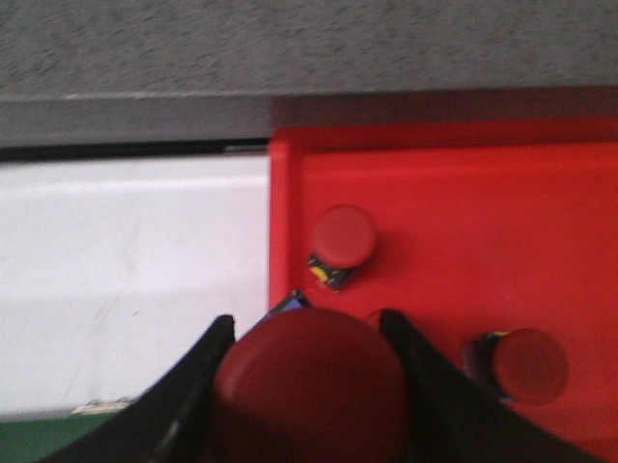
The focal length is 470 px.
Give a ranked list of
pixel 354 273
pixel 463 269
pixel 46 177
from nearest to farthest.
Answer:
1. pixel 354 273
2. pixel 463 269
3. pixel 46 177

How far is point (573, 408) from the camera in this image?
31.2 cm

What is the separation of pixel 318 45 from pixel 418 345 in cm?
24.4

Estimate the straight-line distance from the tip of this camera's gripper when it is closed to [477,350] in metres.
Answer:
0.21

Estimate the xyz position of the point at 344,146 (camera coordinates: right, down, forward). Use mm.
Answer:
(29, -56, 361)

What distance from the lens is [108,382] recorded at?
320mm

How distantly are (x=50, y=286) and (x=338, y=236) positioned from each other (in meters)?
0.22

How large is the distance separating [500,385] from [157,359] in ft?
0.71

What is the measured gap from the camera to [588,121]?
33.5 centimetres

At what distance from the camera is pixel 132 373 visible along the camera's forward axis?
322 millimetres

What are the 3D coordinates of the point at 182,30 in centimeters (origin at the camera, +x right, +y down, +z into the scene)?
(-7.8, -11.9, 30.0)

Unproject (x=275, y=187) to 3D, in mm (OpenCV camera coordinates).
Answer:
(-21, -23, 336)

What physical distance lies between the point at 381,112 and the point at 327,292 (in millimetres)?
129

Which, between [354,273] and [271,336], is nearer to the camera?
[271,336]

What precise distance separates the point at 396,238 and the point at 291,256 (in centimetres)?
8.2

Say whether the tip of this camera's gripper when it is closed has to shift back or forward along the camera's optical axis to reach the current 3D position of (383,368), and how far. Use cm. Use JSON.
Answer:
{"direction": "back", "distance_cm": 3.3}

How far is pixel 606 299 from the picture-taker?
0.34m

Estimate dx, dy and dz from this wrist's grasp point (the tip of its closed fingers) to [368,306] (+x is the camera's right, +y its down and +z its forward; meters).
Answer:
(0.041, 0.029, 0.218)

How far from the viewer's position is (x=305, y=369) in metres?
0.08

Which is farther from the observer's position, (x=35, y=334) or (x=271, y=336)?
(x=35, y=334)

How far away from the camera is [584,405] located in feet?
1.03

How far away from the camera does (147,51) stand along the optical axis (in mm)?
295

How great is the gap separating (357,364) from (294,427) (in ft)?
0.05

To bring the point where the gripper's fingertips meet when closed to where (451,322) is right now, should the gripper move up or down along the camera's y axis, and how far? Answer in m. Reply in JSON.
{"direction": "down", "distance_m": 0.039}

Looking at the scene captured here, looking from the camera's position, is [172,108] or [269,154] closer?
[172,108]

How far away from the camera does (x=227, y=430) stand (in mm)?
78

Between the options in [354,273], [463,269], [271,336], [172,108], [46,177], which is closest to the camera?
[271,336]
